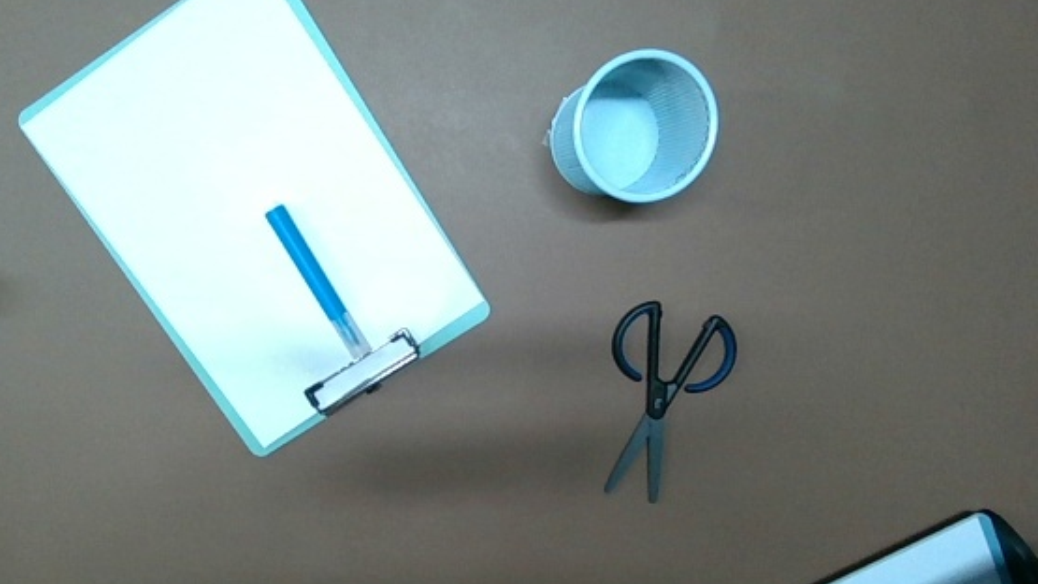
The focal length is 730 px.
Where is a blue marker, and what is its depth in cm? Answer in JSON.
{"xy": [279, 218], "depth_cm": 52.8}
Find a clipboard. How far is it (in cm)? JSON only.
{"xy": [221, 115], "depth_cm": 52.4}
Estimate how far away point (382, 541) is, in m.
0.597
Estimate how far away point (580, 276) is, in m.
0.554
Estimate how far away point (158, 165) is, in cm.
53.1
